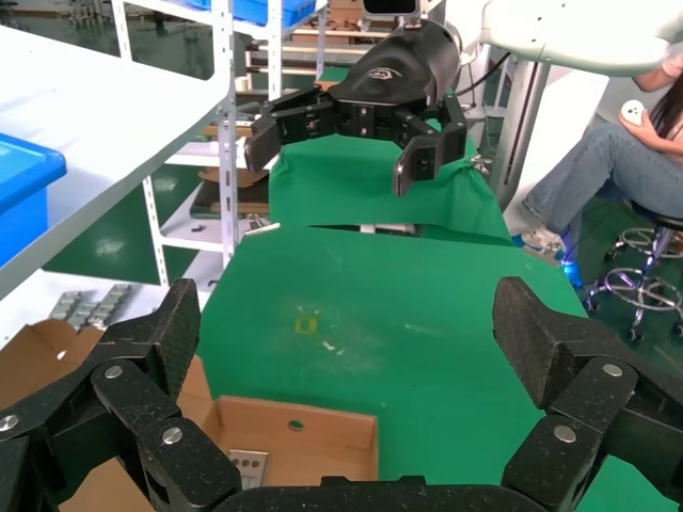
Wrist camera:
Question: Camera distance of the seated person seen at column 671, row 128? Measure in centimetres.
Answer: Somewhere near 172.8 centimetres.

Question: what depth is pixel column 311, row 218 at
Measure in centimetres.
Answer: Maybe 144.4 centimetres.

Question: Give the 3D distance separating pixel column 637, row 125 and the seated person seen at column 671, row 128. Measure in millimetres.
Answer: It comes to 176 millimetres.

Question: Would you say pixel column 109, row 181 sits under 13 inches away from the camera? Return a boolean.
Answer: false

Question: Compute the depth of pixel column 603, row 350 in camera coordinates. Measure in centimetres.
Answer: The camera is 11.9 centimetres from pixel column 603, row 350.

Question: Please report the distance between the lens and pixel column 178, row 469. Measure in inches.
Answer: Approximately 3.0 inches.

